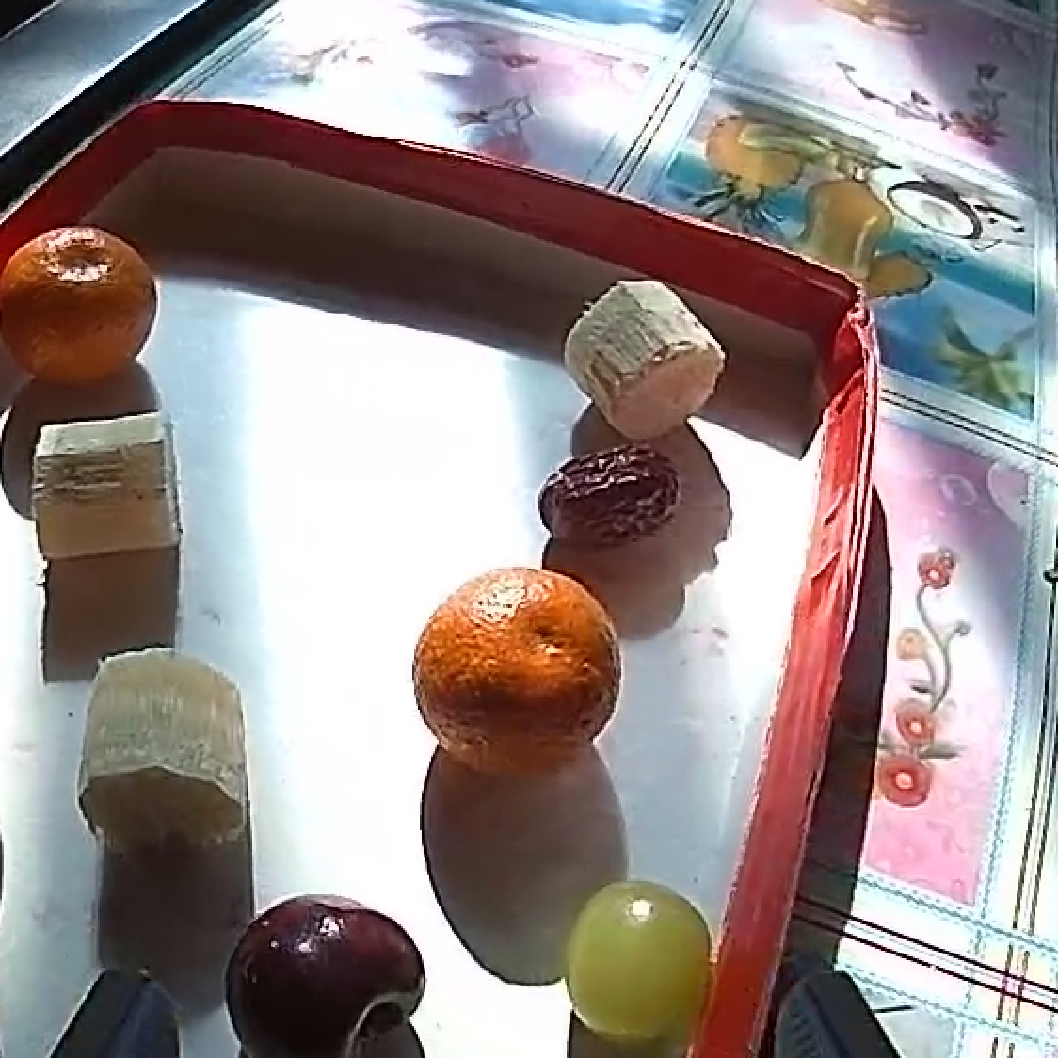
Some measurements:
Query: If the robot collected items in top-down order as shown in the photo, which of the green grape at (641, 947) or the red date would be collected later?
Result: The green grape
Query: Compared with the red date, does the green grape at (641, 947) have more room between it and the photo's bottom edge?
Result: No
